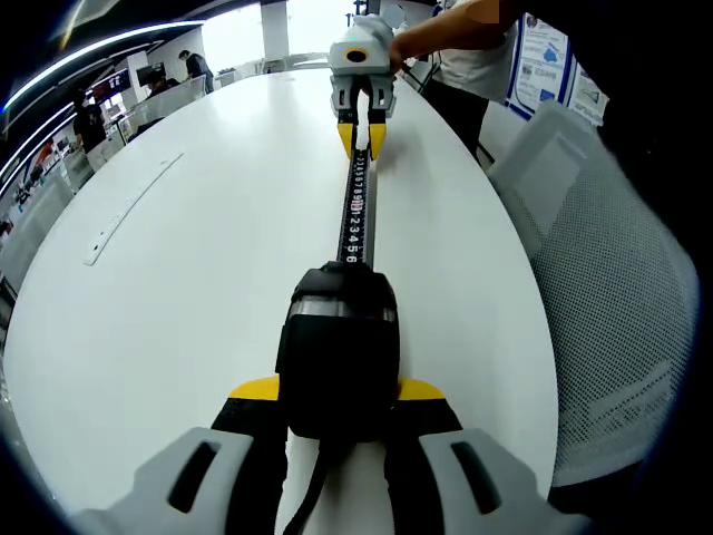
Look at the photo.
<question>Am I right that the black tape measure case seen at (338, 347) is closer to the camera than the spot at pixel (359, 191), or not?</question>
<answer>Yes</answer>
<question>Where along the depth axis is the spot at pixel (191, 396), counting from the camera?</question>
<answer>Approx. 12 centimeters</answer>
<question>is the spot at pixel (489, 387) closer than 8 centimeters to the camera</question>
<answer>No</answer>
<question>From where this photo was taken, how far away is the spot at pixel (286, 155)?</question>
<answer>Approx. 32 centimeters</answer>
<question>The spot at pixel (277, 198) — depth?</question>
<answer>Approx. 25 centimeters</answer>
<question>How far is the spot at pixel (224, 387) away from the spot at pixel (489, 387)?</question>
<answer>Approx. 19 centimeters</answer>
